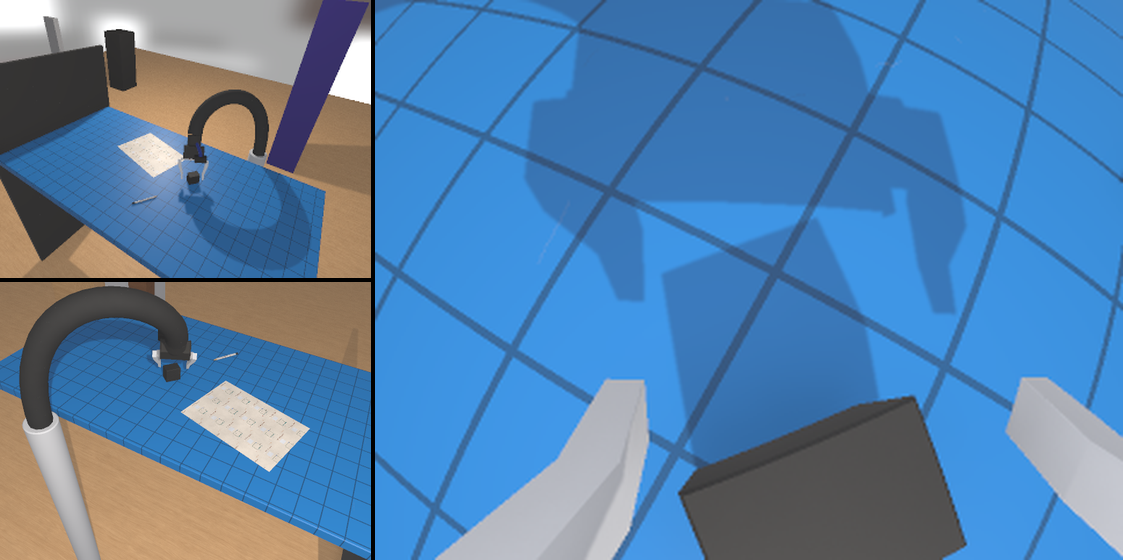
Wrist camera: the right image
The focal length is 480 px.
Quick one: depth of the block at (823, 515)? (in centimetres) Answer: It's about 7.5 centimetres away.
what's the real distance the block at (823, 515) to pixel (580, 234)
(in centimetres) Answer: Approximately 10.3 centimetres.
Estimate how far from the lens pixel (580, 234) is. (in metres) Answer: 0.135 metres.
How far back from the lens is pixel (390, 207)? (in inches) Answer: 5.4 inches or so.
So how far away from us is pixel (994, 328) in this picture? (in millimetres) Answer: Roughly 132 millimetres.
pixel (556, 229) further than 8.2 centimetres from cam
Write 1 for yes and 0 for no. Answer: 1
